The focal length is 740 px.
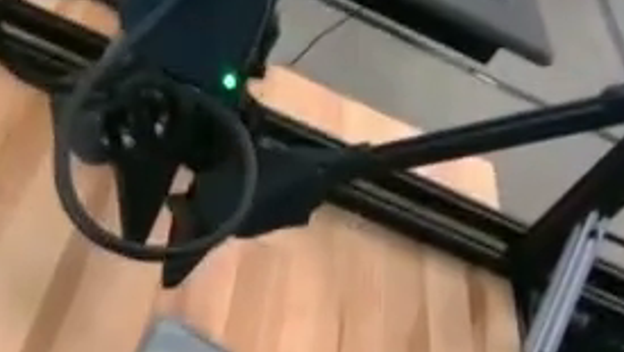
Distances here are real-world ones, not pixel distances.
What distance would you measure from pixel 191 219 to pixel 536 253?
42.3 cm

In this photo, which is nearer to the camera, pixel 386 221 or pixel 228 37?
pixel 228 37

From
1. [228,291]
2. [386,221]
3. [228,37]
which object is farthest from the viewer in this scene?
[386,221]

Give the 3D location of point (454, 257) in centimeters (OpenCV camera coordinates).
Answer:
(13.4, 8.0, 72.6)

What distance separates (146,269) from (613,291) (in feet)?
1.615

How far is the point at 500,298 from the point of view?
71.3 cm

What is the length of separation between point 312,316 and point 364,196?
15.2 cm

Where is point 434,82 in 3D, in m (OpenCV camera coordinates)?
(0.427, -0.326, 2.796)

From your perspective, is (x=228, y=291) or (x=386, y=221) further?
(x=386, y=221)

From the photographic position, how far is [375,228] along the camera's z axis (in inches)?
27.58

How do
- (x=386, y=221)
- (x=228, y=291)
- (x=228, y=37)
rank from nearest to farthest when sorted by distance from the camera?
(x=228, y=37), (x=228, y=291), (x=386, y=221)

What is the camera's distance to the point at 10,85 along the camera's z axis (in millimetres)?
600

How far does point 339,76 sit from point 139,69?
87.32 inches

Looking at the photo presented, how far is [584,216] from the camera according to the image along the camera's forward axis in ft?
2.229

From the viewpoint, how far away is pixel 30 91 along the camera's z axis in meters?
0.607

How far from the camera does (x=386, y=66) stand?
2715 millimetres

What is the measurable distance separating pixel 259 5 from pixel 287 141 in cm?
37.5

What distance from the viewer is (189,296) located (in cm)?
53.7

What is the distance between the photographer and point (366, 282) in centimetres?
64.1

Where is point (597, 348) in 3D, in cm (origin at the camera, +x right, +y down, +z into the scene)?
(28.7, 17.7, 77.5)

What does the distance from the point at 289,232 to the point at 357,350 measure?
12.0cm

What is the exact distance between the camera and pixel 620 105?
2.013 feet
